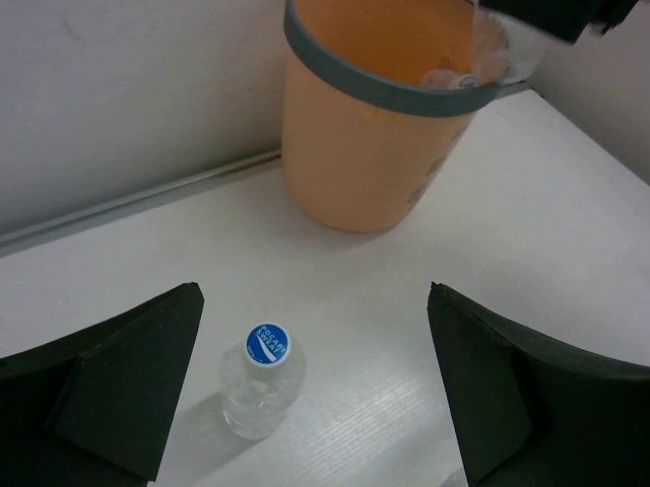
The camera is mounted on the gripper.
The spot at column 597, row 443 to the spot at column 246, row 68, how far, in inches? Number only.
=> 21.5
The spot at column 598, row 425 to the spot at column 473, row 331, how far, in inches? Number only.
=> 1.9
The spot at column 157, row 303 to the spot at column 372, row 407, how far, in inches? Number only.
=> 14.4
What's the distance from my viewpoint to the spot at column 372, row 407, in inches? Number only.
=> 17.0
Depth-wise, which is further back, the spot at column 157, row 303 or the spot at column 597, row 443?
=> spot at column 157, row 303
